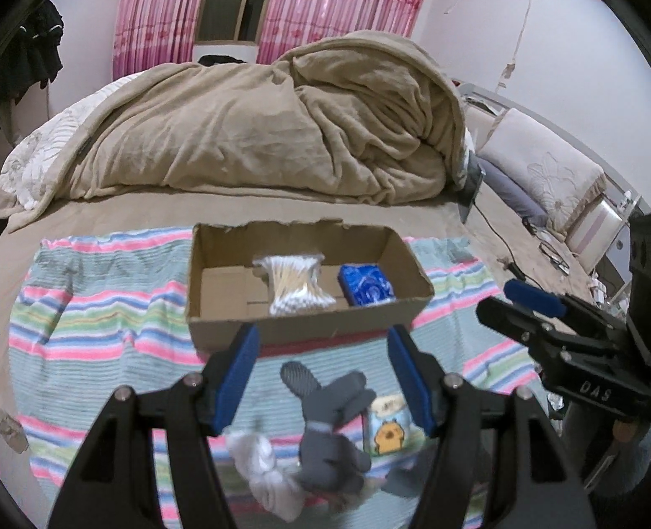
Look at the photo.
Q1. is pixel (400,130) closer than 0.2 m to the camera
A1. no

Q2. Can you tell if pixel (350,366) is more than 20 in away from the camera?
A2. no

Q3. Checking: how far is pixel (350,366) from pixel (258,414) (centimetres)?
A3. About 10.8 cm.

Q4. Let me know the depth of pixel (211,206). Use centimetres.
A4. 42.5 cm, roughly.

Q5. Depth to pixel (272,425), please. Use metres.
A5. Maybe 0.206 m.

